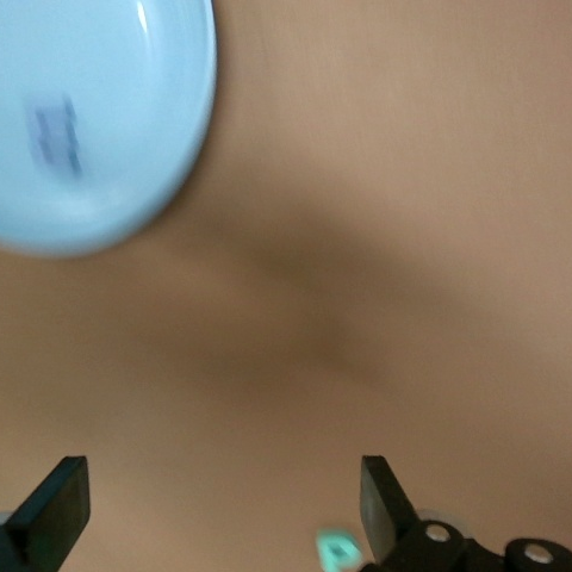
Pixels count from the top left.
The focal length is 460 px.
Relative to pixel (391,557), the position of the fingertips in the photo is higher.
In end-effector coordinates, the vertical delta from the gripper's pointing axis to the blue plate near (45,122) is 5.7 inches up.
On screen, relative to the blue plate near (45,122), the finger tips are lower.
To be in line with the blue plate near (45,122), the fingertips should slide 4.0 inches to the left.
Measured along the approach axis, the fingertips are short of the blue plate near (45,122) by 3.6 inches.
